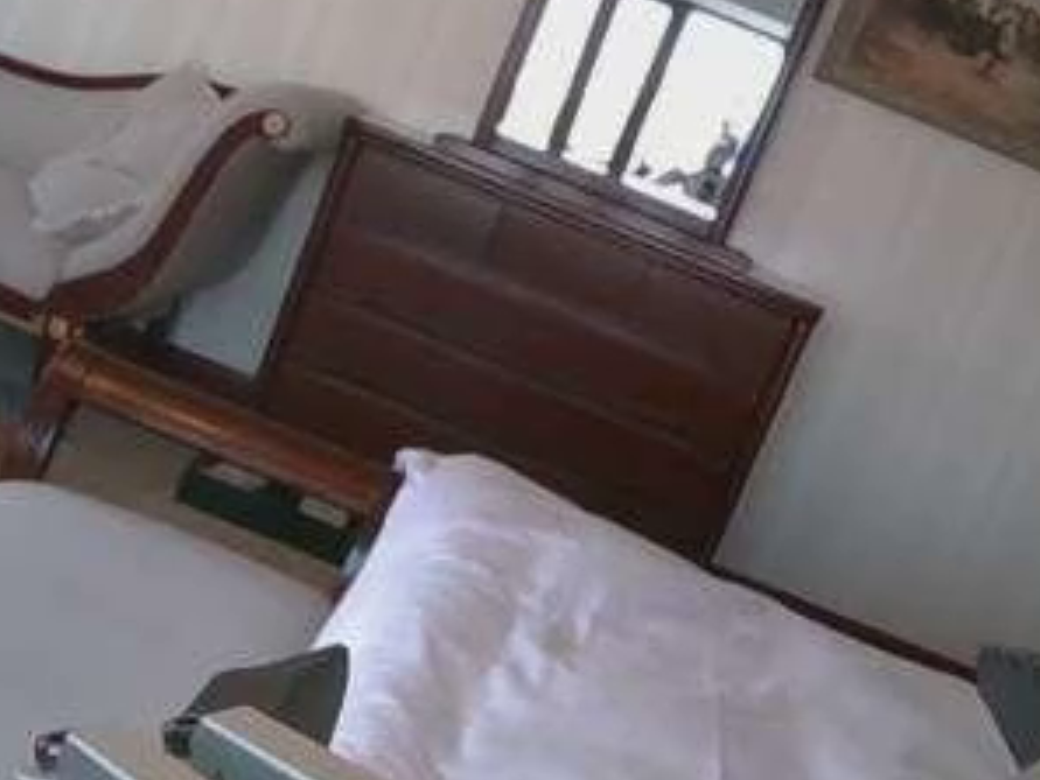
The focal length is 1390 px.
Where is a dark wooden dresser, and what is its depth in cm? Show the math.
Location: (470, 313)
Edge pixels: (305, 256), (760, 438)
Apparent size = sqrt((760 - 305)^2 + (438 - 256)^2) = 490 px
Actual size ≈ 111.8 cm
Depth = focal length * actual size / apparent size = 1390 * 111.8 / 490 = 317.1 cm
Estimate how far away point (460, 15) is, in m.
3.485
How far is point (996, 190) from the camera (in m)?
3.522
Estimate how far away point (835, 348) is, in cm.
359.9
